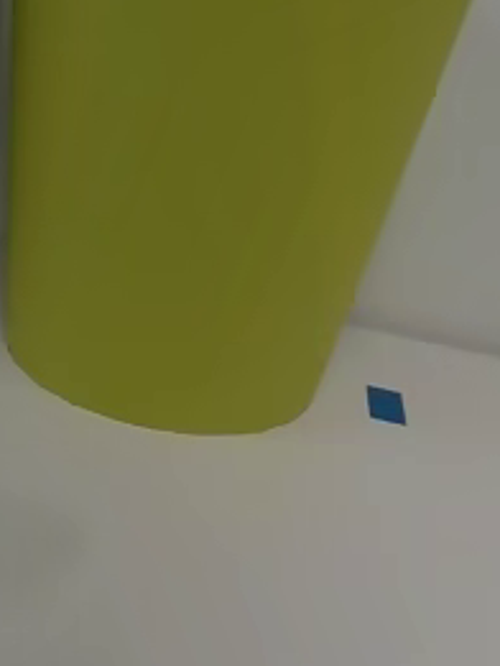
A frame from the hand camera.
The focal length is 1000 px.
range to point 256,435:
17.7 inches
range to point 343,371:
21.2 inches
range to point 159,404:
16.9 inches
